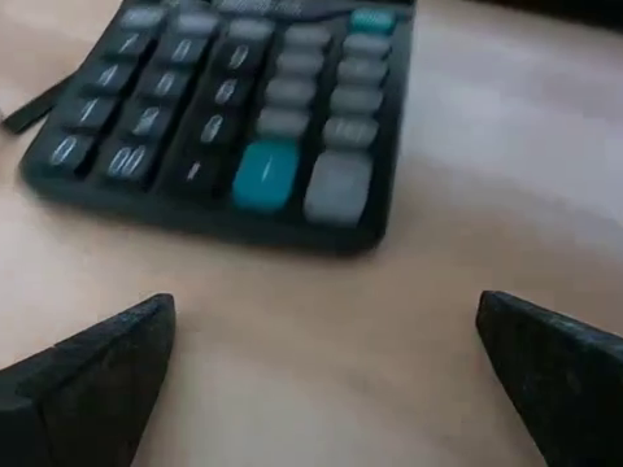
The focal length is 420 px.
**Question:** In this picture, how far from the camera is the surface at (430, 286) (m)? Return JSON.
**Answer:** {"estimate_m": 0.128}

**Question:** In this picture, how far from the camera is the surface at (52, 234) (m)? Return JSON.
**Answer:** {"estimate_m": 0.132}

**Question:** In this picture, how far from the camera is the surface at (201, 193) (m)? Return JSON.
**Answer:** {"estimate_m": 0.121}

**Question:** In this picture, how far from the camera is the surface at (331, 441) (m)? Return JSON.
**Answer:** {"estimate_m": 0.099}

**Question:** In this picture, how far from the camera is the surface at (152, 358) (m)? Return JSON.
**Answer:** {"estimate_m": 0.089}

**Question:** In this picture, how far from the camera is the surface at (29, 209) (m)? Return JSON.
**Answer:** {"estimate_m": 0.137}

**Question:** What is the true 3D distance from the surface at (117, 79) to the surface at (201, 193) (m)? Return JSON.
**Answer:** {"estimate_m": 0.060}

**Question:** I want to know how far the surface at (117, 79) is from the camera. Measure in m. Return JSON.
**Answer:** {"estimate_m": 0.143}

